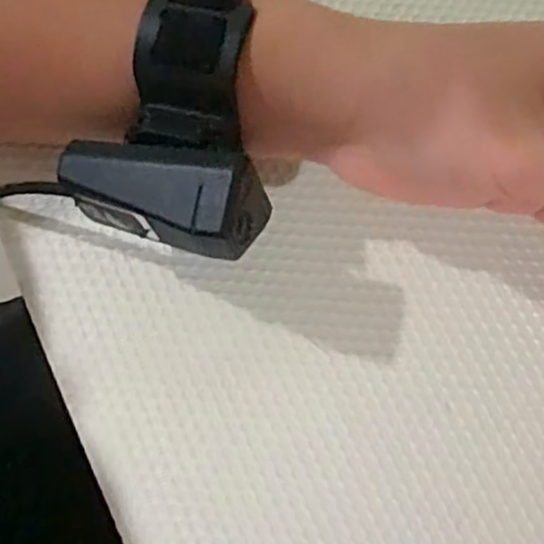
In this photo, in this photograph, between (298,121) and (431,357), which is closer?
(298,121)

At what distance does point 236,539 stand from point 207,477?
2.5cm

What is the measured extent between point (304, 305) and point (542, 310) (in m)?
0.099

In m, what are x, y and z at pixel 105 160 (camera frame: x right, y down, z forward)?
(-0.057, -0.039, 0.244)

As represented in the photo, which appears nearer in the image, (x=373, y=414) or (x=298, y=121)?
(x=298, y=121)

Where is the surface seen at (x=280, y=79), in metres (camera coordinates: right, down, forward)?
(0.003, -0.065, 0.225)

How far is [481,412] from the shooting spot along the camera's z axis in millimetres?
273

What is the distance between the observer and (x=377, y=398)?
278 millimetres

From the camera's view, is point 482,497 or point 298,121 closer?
point 298,121

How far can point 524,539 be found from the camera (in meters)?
0.262

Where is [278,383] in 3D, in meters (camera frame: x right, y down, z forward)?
(0.004, 0.045, 0.284)

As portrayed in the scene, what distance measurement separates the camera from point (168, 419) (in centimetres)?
28.6

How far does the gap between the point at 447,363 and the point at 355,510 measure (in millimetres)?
67

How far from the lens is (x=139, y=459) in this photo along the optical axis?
0.285 meters

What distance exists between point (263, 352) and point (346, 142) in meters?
0.097

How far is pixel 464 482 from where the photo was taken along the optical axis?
10.57 inches

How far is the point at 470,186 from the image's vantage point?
0.715 ft

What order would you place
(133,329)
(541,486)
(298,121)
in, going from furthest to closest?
(133,329)
(541,486)
(298,121)

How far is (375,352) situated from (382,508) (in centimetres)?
5.9

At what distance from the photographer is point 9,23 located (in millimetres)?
241

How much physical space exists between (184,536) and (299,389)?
0.069m

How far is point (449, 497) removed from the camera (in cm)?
26.9

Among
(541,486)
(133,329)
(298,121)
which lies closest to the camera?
(298,121)
